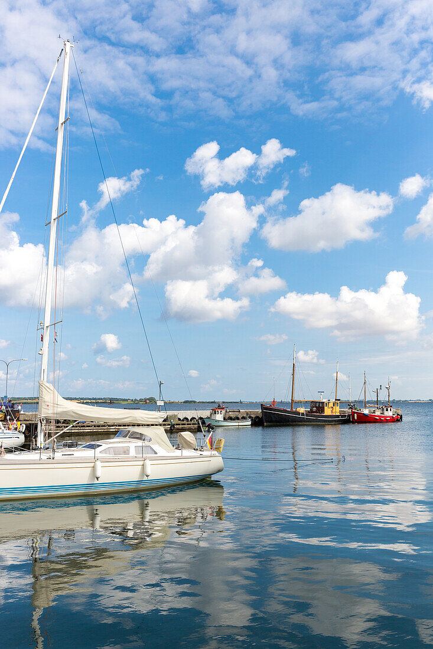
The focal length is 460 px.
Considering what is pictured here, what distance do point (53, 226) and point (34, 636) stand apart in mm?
18906

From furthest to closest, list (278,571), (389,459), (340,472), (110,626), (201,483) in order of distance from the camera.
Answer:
(389,459) > (340,472) > (201,483) > (278,571) > (110,626)

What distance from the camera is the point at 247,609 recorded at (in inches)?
382

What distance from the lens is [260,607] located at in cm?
981

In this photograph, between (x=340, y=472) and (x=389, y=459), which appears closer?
(x=340, y=472)

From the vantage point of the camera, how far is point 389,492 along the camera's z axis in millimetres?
23156

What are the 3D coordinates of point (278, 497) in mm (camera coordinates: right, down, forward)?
(2918, 8156, 21781)

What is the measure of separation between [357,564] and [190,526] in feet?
20.8

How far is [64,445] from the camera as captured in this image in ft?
74.0

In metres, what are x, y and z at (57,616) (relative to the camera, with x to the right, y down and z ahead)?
(-3.24, 5.95, 9.41)

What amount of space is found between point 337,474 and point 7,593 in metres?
22.8

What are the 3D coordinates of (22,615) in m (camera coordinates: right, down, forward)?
(-3.98, 5.96, 9.49)

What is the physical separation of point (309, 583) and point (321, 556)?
7.34 ft

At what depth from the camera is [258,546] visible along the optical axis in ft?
46.3

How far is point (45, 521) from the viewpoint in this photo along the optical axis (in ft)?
55.6

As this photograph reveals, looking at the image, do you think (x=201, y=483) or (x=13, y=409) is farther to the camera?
(x=13, y=409)

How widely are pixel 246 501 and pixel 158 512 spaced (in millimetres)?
4352

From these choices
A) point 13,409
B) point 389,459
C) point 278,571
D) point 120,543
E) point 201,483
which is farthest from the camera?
point 13,409

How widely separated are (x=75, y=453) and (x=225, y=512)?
717cm

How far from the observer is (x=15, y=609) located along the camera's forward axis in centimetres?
971

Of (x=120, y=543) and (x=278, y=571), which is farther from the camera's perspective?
(x=120, y=543)

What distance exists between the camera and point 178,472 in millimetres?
22828

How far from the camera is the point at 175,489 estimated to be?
76.4 feet
